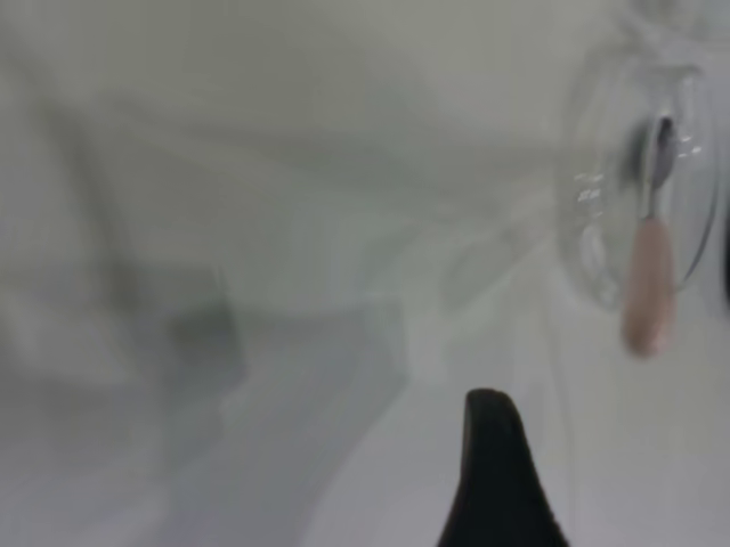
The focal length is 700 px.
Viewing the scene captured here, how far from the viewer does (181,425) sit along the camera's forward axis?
0.422ft

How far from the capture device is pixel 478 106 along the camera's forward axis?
187mm

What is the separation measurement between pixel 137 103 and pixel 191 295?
34 mm

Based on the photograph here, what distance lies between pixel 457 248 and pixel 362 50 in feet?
0.197

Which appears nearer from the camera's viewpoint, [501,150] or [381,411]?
[381,411]

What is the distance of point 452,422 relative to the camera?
0.362 ft

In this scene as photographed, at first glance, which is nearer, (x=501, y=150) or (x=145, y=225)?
(x=145, y=225)

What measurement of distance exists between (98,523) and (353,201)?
0.266 ft

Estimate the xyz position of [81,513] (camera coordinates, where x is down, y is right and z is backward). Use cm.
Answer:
(3.8, -4.8, -11.6)

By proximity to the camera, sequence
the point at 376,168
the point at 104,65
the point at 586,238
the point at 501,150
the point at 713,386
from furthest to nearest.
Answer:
1. the point at 713,386
2. the point at 586,238
3. the point at 501,150
4. the point at 376,168
5. the point at 104,65

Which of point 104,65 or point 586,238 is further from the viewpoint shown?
point 586,238

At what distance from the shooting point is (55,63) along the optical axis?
0.345 feet

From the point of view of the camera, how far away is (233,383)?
0.448 feet

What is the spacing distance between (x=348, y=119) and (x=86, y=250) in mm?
64

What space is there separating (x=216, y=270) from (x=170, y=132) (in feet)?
0.086

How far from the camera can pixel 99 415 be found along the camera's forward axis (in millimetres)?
117

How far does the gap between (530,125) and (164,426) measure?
138 mm

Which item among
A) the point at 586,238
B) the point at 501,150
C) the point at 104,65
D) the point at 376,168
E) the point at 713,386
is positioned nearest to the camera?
the point at 104,65

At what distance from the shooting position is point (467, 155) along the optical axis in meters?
0.186

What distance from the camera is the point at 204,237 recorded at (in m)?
0.128

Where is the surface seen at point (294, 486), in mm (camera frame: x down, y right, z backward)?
(44, -17, -152)

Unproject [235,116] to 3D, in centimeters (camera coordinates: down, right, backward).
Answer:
(-3.1, -2.5, -13.0)

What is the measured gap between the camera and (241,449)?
0.458ft
